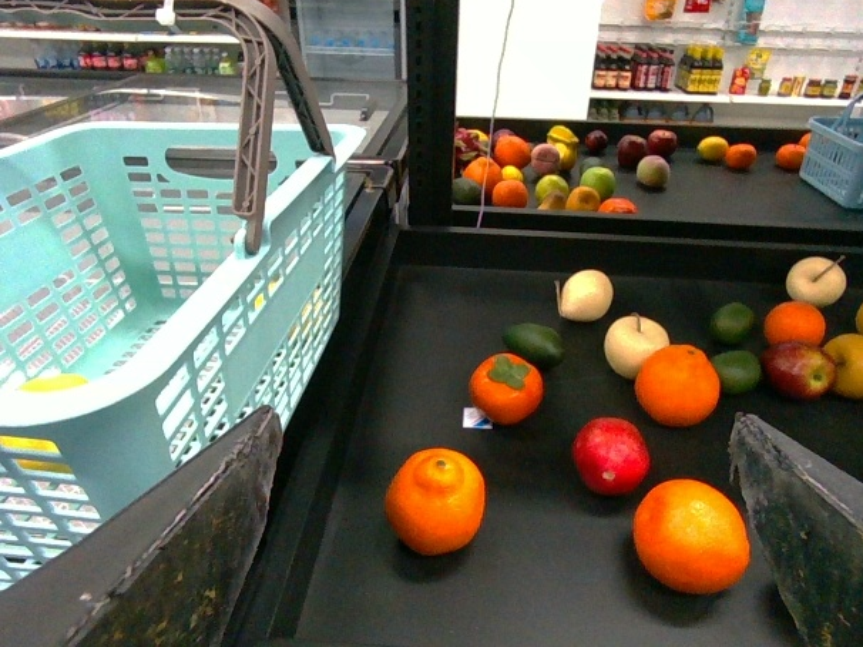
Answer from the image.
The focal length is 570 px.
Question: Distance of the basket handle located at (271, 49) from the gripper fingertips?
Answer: Around 0.266 m to the basket handle located at (271, 49).

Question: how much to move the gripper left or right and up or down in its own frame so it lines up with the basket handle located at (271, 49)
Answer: The in-plane displacement from the gripper axis to the basket handle located at (271, 49) amounts to 0.103 m left and 0.041 m up.

